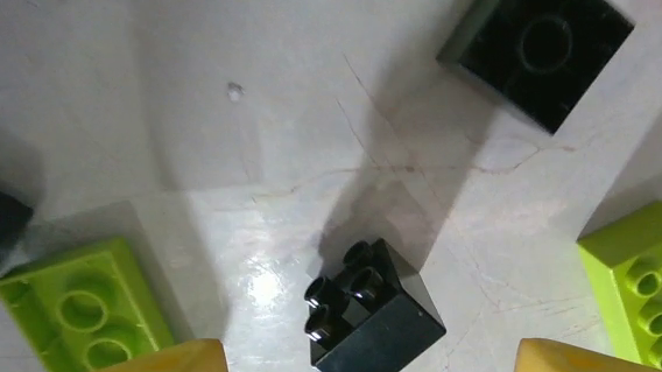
If crop_x is updated from the small black lego at pixel (373, 317)'s center x to the lime-green lego at pixel (659, 288)'s center x, does the crop move toward the right or left?
right
Suppose the image were accidentally flipped top-to-bottom. On which side of centre would the lime-green lego at pixel (659, 288) then be, left or right?
right
